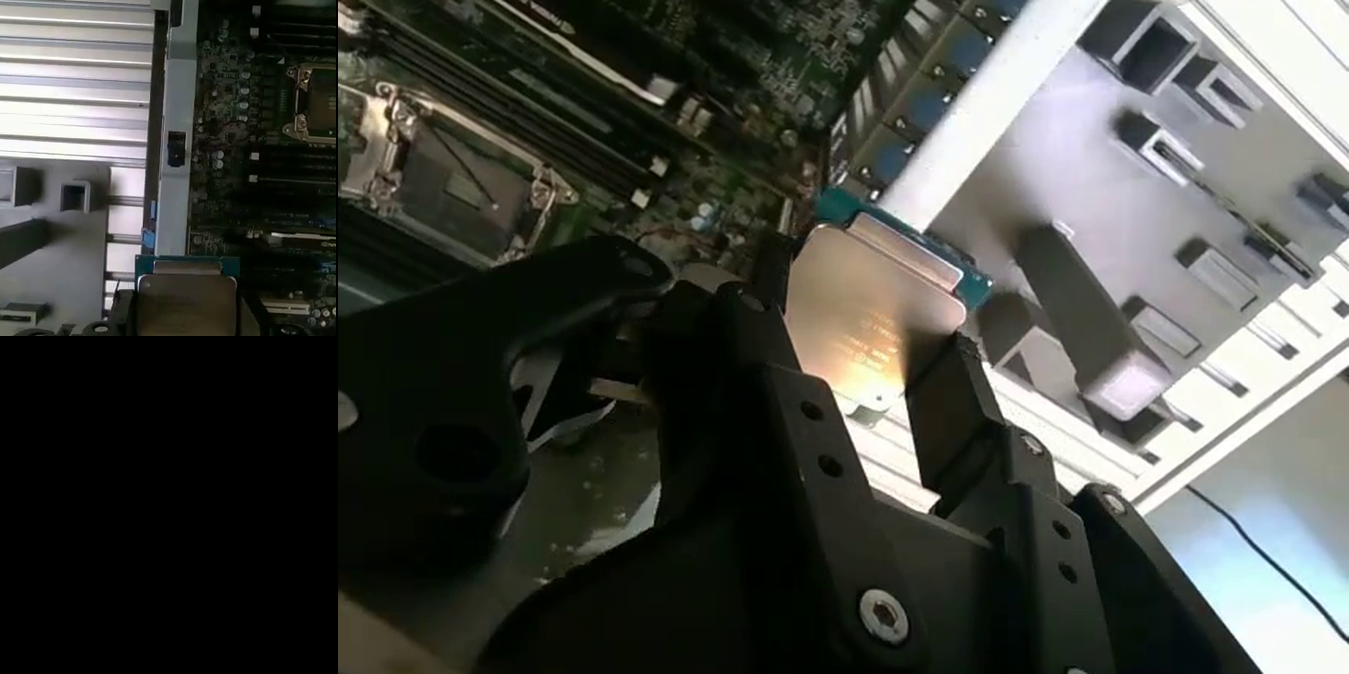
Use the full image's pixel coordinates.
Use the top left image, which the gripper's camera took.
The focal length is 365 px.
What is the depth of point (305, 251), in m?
0.354
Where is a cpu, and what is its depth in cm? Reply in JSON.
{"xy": [184, 315], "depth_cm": 15.6}
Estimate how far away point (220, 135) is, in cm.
35.1
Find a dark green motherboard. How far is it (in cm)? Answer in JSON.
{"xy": [231, 152], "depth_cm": 35.2}
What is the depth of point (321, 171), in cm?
35.1
